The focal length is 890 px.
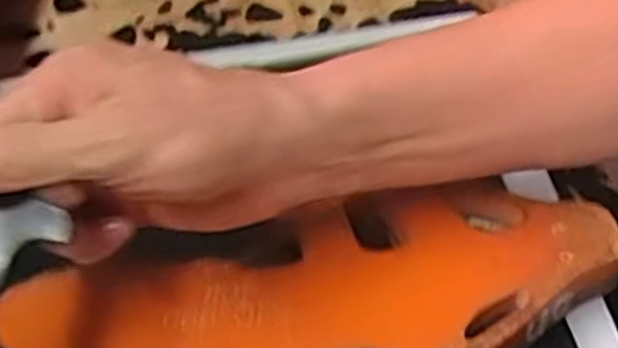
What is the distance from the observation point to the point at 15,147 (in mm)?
323

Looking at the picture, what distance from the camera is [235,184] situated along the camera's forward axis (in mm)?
333

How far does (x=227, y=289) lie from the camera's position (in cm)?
38.1

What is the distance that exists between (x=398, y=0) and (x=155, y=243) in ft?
1.023

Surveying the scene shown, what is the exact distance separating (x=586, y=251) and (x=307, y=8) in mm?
335

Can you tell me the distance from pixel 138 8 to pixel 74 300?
0.330 m

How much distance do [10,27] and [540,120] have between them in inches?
17.69

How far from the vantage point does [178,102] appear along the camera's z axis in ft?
1.056

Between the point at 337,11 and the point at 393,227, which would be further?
the point at 337,11

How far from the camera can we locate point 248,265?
0.393m

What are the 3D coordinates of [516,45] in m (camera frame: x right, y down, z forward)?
(0.084, -0.052, 0.359)

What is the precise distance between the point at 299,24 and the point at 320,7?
0.021 metres

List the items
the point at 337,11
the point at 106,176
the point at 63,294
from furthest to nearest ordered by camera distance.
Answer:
1. the point at 337,11
2. the point at 63,294
3. the point at 106,176

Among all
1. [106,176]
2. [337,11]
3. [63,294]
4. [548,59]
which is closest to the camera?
[106,176]

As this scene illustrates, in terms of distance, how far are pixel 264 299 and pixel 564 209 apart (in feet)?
0.451

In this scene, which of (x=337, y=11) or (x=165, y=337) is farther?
(x=337, y=11)

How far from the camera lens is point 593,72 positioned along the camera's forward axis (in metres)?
0.365

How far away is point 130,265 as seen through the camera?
1.302 ft

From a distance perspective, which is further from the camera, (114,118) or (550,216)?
(550,216)

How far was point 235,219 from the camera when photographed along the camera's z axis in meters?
0.354

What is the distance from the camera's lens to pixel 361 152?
350mm

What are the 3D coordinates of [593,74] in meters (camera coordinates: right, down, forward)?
(0.118, -0.042, 0.365)

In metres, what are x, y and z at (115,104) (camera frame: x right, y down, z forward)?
(-0.069, -0.025, 0.328)
